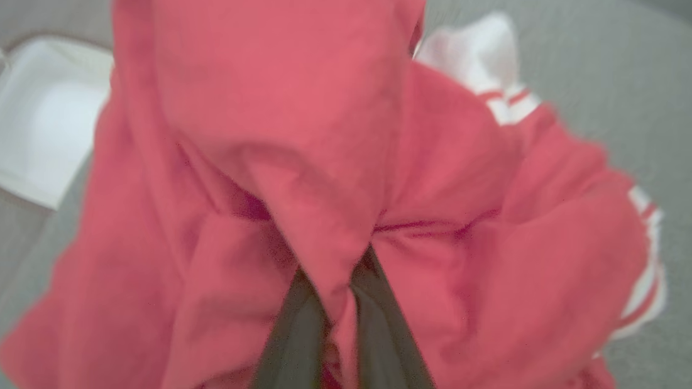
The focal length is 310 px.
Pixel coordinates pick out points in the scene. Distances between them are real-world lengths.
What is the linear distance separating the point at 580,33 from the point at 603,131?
0.07 meters

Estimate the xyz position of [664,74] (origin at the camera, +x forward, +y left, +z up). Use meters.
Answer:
(0.193, -0.204, 0.077)

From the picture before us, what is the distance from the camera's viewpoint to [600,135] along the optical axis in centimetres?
17.5

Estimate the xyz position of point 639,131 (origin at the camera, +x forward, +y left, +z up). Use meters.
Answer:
(0.177, -0.172, 0.037)

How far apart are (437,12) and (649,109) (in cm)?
14.1

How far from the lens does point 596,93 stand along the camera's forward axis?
0.603 feet

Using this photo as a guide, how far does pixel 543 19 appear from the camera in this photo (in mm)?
200

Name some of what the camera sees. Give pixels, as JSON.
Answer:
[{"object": "white tub", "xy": [32, 125]}, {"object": "garment", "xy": [264, 93]}]

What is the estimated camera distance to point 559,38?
7.70 inches

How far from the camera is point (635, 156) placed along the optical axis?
0.566ft

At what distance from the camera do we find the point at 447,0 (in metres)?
0.20

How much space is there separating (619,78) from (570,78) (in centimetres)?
3.4

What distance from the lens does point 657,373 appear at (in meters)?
0.14

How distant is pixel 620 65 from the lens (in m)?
0.19
